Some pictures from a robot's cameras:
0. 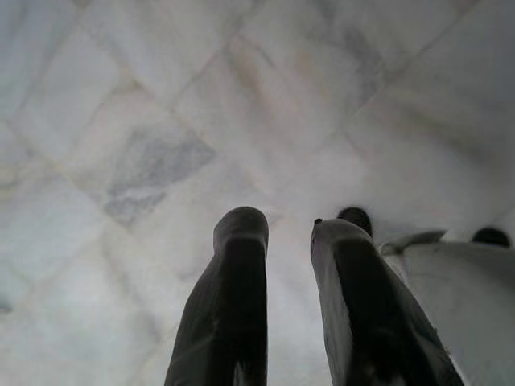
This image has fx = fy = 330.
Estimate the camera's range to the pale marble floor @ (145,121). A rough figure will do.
66 cm
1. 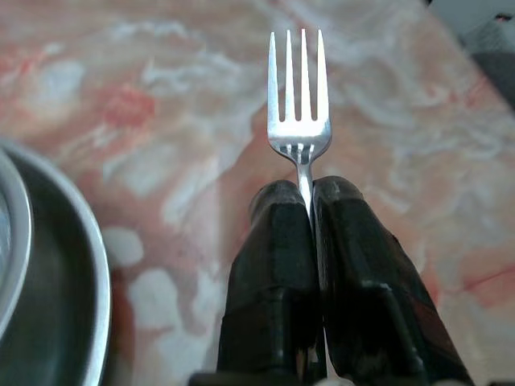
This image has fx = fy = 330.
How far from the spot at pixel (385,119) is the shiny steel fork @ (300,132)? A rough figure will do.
17 cm
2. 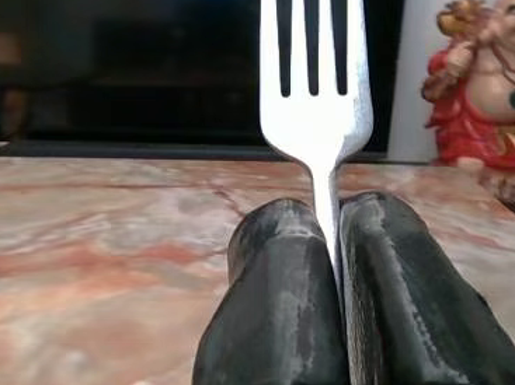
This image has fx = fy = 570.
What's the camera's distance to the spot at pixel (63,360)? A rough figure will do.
39 cm
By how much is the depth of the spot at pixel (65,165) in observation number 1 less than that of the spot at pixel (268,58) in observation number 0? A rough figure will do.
45 cm
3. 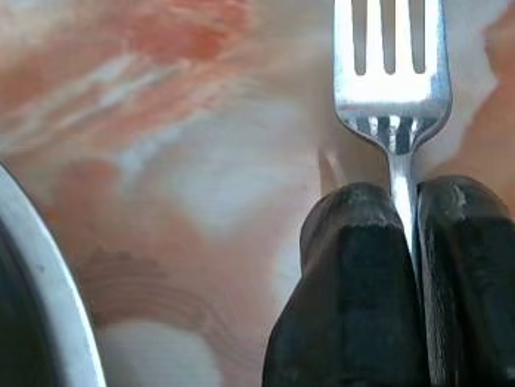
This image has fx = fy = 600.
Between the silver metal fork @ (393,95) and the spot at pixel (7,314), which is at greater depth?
The silver metal fork @ (393,95)
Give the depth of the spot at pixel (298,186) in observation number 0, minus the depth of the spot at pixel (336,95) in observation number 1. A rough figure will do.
37 cm
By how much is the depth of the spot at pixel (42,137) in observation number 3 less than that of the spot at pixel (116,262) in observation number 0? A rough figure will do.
54 cm
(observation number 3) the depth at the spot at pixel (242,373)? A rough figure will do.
11 cm
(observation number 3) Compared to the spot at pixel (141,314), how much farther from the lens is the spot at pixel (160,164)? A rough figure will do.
2 cm
